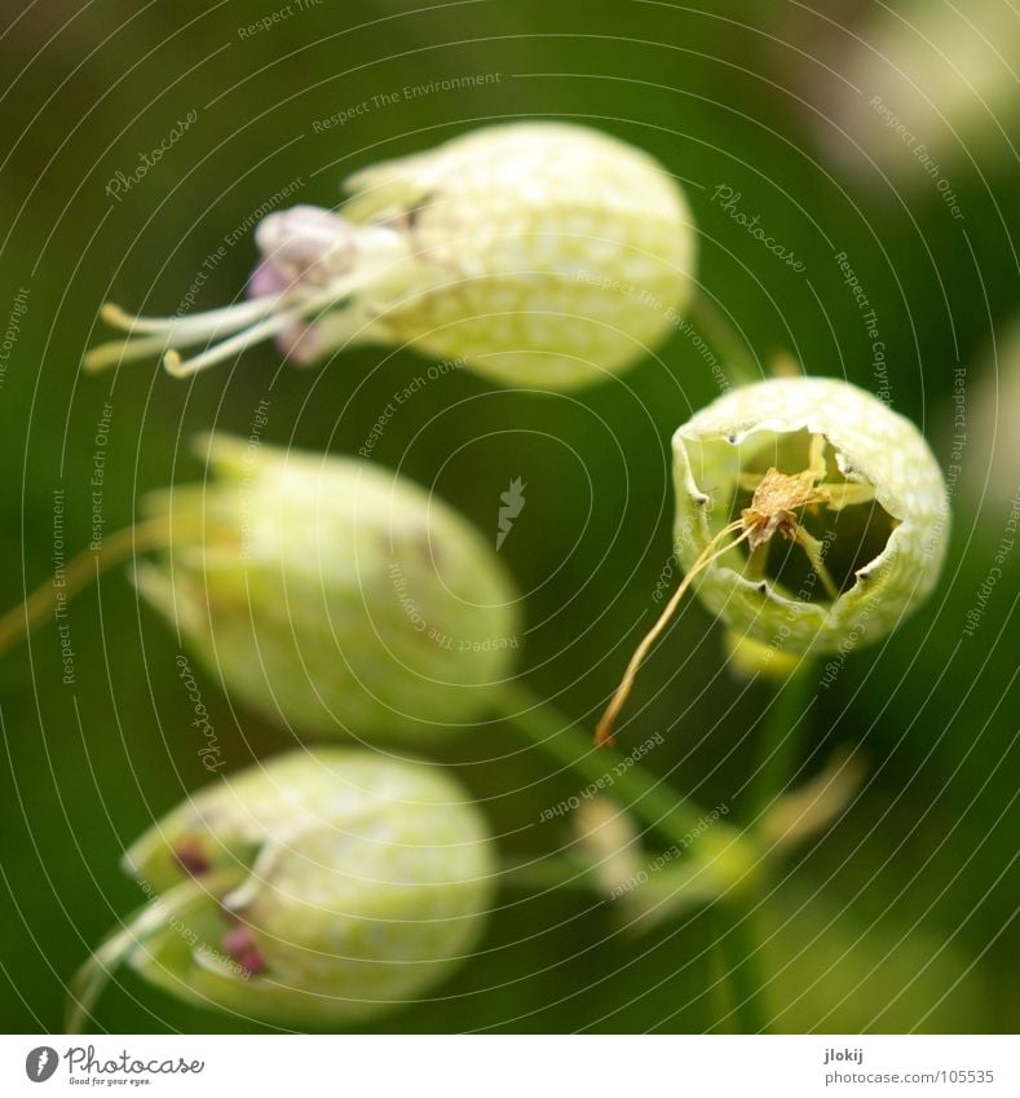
Prompt: What distance separates the bladder campion pod at [463, 263] from the camera? Give it in mm. Roughly is fine.
Response: 88 millimeters from the camera.

Prompt: Does the camera see the dried stamen at [758, 536] from a shorter distance than the point at [543, 30]? (yes/no)
Response: Yes.

Prompt: The point at [133, 613] is it farther from camera than the hole in seed pod at [818, 520]? (yes/no)
Response: Yes.

Prompt: How far from the camera would you say the point at [643, 706] is? Give it in mm. Roughly is fine.
Response: About 107 millimeters from the camera.

Prompt: distance camera the point at [619, 944]
Give it in mm. Roughly is fine.
Response: The point at [619, 944] sits about 105 millimeters away.

Prompt: Estimate the true distance between the hole in seed pod at [818, 520] and the point at [643, 706]. Give it in mm. Roughly is fine.
Response: ~30 millimeters

Prompt: Report the point-to-point distance between the dried stamen at [758, 536] and the bladder campion pod at [463, 263]. Give it in mm. Roughly is fine.
Response: It comes to 19 millimeters.

